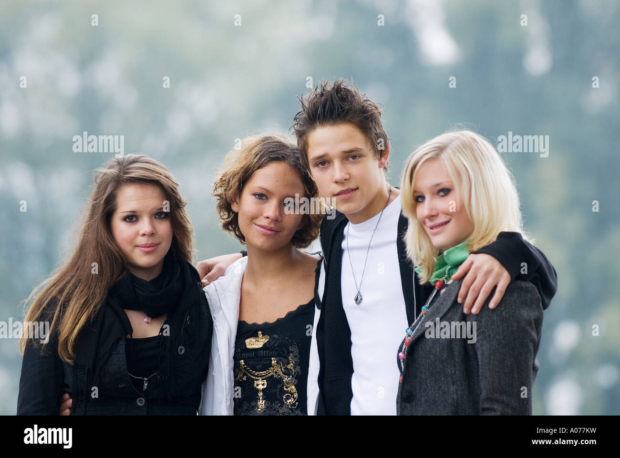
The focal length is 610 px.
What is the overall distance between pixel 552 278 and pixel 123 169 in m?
2.07

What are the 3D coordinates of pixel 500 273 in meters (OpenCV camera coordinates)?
(0.69, 0.16, 2.21)

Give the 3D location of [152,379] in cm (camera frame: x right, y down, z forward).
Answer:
(-76, 72, 294)

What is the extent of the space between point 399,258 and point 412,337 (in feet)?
1.74

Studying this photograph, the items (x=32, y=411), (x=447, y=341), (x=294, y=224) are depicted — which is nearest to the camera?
(x=447, y=341)

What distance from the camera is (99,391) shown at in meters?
2.86

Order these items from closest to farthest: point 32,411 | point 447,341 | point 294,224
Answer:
1. point 447,341
2. point 32,411
3. point 294,224

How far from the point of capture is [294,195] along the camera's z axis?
10.8 feet

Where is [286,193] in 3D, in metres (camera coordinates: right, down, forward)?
(-0.12, -0.19, 3.23)

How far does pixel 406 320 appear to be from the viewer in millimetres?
2738

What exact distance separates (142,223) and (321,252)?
0.92 m

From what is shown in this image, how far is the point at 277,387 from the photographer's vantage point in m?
3.09

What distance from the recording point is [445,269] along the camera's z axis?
97.1 inches

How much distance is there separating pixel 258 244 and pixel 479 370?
1404 mm

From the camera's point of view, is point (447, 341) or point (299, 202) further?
point (299, 202)

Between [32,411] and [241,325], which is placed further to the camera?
[241,325]

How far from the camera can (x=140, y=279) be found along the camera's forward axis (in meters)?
3.02

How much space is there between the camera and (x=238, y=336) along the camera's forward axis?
10.6 feet

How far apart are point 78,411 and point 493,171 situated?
212 cm

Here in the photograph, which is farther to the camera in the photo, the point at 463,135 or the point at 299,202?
the point at 299,202

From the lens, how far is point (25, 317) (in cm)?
294

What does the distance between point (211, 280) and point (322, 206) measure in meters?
0.80

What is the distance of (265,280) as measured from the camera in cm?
341
